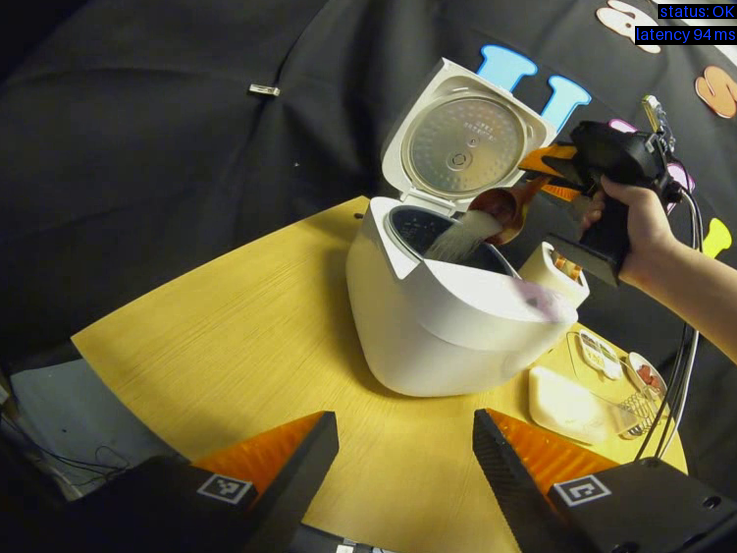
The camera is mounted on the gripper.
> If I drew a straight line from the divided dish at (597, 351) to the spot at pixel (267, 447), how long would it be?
around 77.8 centimetres
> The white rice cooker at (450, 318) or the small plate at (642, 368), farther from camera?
the small plate
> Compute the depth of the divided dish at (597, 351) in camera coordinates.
around 59.5 centimetres
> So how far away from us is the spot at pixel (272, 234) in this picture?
around 50.1 centimetres
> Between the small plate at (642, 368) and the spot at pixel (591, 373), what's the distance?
around 30.9 centimetres
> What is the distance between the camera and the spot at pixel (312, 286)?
around 43.5 centimetres
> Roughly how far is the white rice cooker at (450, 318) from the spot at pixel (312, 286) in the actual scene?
around 24.0 centimetres
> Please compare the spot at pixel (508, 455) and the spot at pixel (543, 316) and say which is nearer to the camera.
the spot at pixel (508, 455)
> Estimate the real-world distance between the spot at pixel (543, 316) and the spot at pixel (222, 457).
around 28.3 centimetres
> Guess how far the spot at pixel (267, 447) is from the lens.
around 10.9 centimetres
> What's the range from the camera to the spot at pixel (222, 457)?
around 9.6 centimetres
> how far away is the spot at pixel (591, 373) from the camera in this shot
around 53.6 centimetres
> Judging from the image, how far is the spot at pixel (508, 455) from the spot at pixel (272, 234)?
around 48.6 centimetres
